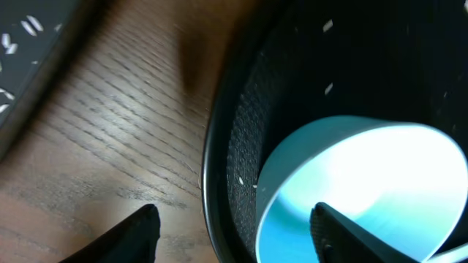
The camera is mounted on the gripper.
Where should a robot be, right or left of the pale blue cup at (374, 166), to push it away from the side edge of the picture it's nearest? Answer in JSON.
=> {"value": "right"}
To measure how far the pale blue cup at (374, 166) is from the gripper, holding the tape's zero end at the pale blue cup at (374, 166), which way would the tape run as seen from the camera, left or right? Answer in JSON.
=> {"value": "left"}
